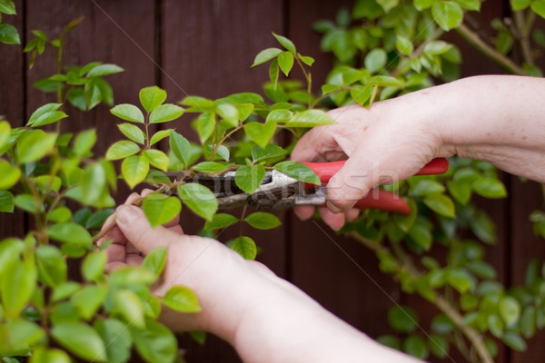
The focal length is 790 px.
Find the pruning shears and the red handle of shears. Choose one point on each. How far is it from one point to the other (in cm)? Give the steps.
Pruning shears: pixel (304, 192), depth ≈ 61.5 cm
Red handle of shears: pixel (378, 194), depth ≈ 65.2 cm
Offset across the image ≈ 6.2 cm
Depth offset = 65.2 - 61.5 = 3.7 cm
Straight-line distance = √(offset across the image² + depth offset²) = √(6.2² + 3.7²) = 7.2 cm
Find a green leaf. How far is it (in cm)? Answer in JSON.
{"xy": [298, 171], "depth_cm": 53.4}
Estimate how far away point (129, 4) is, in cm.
71.4
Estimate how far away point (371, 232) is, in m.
0.740
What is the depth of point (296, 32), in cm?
76.1
